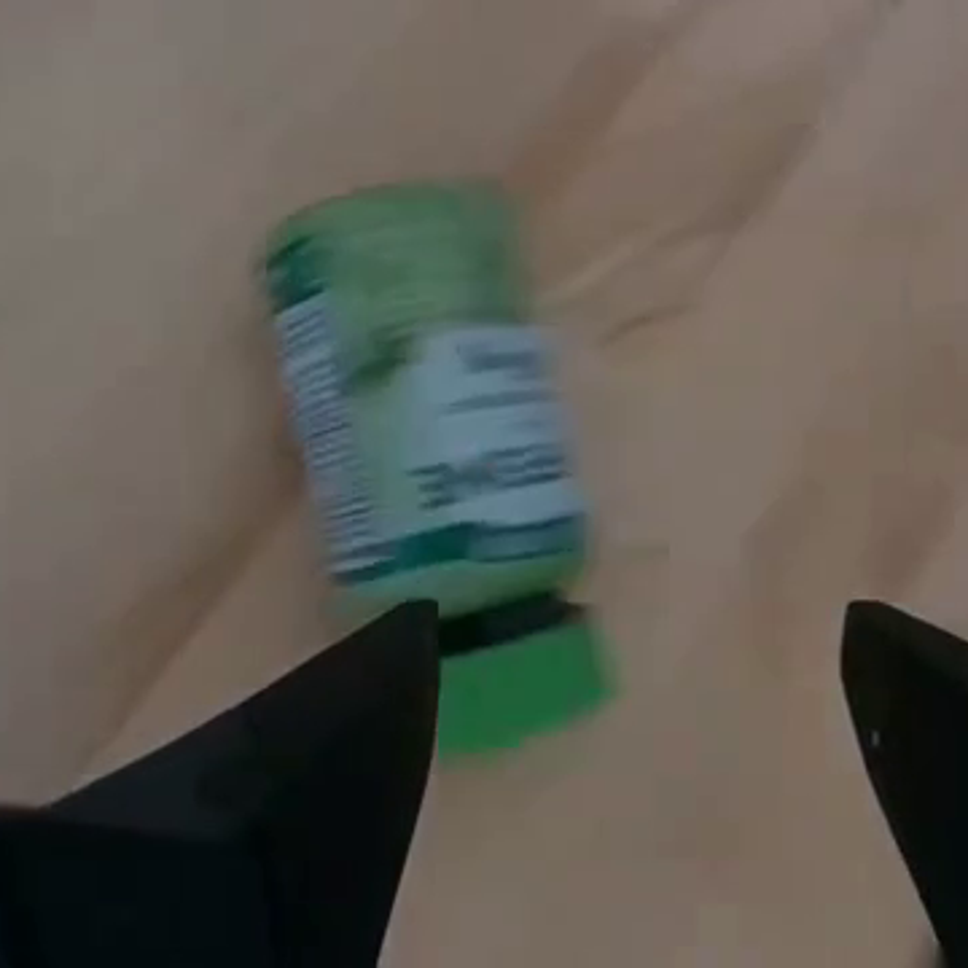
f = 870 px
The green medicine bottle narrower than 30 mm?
No
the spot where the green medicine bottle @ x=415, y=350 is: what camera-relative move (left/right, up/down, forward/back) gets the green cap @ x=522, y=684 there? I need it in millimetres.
left: 18, up: 56, back: 2
